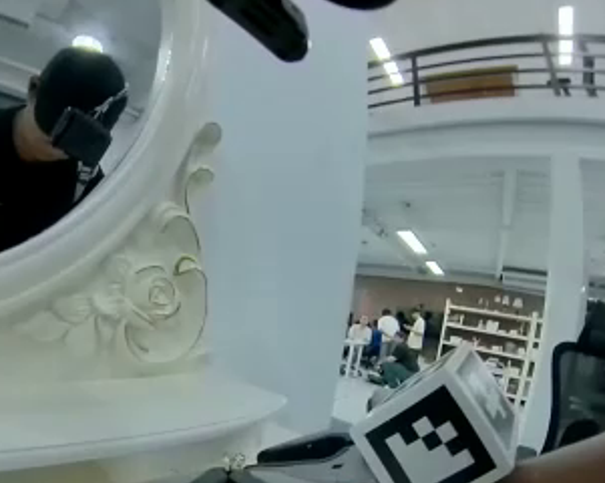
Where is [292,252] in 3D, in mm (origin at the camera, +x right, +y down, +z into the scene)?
(-18, 20, 584)

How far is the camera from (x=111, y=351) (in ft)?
0.82

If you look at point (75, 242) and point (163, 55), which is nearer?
point (75, 242)

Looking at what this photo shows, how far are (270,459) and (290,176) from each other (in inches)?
18.67

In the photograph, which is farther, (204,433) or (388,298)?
(388,298)

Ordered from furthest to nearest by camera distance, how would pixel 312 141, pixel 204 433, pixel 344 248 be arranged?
pixel 344 248
pixel 312 141
pixel 204 433

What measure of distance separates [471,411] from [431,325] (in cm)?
669.5

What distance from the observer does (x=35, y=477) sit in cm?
13.3

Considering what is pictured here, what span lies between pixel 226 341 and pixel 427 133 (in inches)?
115.44

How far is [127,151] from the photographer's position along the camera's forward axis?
28.5 centimetres

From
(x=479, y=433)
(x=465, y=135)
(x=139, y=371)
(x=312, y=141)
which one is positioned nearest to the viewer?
(x=479, y=433)

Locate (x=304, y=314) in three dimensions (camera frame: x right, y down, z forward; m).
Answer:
(0.007, 0.150, 0.626)

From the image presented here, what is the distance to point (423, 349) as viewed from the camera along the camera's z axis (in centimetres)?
601.3

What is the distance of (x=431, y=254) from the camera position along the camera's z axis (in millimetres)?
5474

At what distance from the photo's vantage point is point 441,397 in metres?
0.14

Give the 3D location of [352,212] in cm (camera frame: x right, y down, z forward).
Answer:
(13.3, -7.8, 84.7)

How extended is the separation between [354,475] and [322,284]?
545 mm

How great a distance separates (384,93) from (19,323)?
3.75 m

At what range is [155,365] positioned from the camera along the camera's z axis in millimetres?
288

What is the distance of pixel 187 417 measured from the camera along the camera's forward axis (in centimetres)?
20.5

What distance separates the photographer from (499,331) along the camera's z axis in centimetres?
600.0

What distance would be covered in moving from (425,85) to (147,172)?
137.49 inches

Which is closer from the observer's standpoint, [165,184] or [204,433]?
[204,433]
